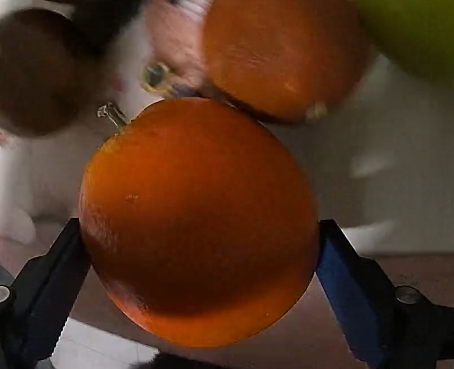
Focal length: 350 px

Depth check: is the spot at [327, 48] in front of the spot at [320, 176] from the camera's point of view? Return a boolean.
true
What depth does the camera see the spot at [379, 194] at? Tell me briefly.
Depth: 11.0 centimeters.
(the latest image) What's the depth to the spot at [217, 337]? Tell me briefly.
9.7 centimeters from the camera.
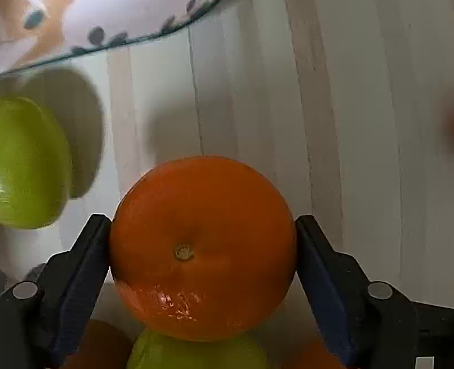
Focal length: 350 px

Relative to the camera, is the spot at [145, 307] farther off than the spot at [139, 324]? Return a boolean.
false
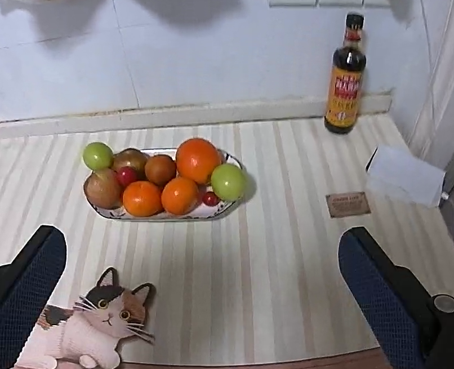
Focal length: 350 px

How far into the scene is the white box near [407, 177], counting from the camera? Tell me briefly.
The depth is 57.5 centimeters.
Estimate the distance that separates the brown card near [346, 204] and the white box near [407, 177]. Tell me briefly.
My estimate is 12.9 centimeters.
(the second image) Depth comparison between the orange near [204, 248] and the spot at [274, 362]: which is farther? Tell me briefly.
The spot at [274, 362].
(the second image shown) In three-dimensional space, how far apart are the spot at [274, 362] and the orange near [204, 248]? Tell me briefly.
My estimate is 10.2 centimeters.
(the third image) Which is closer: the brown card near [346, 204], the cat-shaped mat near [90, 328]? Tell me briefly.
The cat-shaped mat is in front.
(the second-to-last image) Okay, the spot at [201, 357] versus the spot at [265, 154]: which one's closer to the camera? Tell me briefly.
The closer one is the spot at [201, 357].
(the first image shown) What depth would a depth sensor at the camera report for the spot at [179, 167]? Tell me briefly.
Around 8.7 centimeters.
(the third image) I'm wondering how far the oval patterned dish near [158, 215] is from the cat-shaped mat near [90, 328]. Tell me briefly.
Looks like 21.2 centimeters.
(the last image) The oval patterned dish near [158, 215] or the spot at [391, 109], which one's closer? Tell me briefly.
The oval patterned dish near [158, 215] is closer.
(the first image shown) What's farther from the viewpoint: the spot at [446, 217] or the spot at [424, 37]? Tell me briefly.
The spot at [446, 217] is deeper.
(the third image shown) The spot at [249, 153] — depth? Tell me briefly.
It's roughly 65.6 centimeters from the lens.
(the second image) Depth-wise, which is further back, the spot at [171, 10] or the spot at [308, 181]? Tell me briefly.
the spot at [308, 181]
